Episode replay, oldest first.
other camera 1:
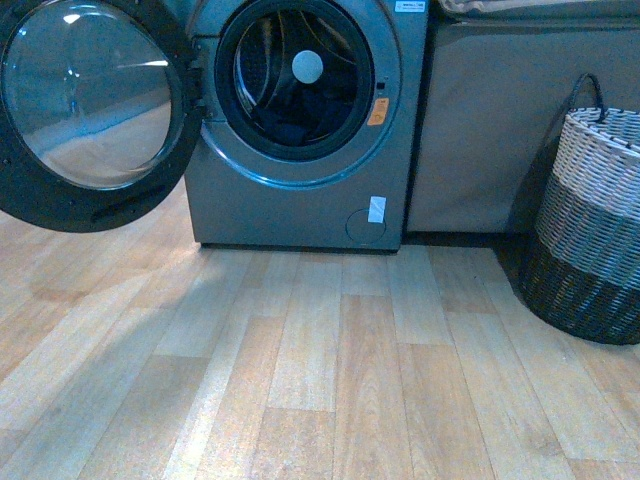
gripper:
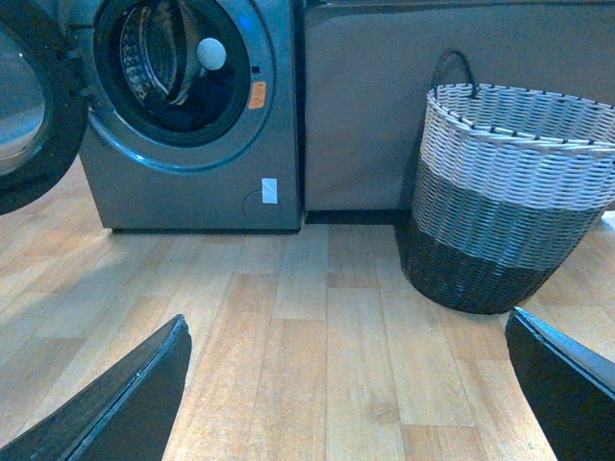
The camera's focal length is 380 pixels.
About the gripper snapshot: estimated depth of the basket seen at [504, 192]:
701 mm
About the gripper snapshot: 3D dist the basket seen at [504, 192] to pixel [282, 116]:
525 mm
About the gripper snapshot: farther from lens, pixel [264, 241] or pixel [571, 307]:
Pixel [264, 241]
